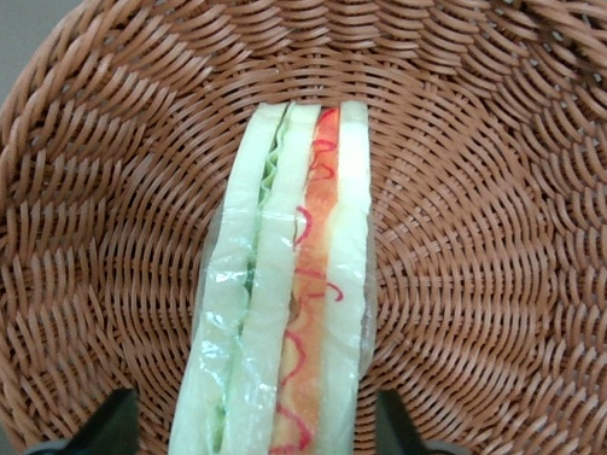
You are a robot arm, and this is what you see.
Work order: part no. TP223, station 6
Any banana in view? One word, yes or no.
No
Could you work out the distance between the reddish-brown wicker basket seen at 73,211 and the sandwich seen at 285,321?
~125 millimetres.
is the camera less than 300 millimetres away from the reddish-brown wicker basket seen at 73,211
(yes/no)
Yes.
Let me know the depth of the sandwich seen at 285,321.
~134 millimetres.
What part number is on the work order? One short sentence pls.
The part number is TP223.
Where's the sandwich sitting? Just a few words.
in the wicker basket
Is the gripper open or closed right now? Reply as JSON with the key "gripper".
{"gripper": "open"}
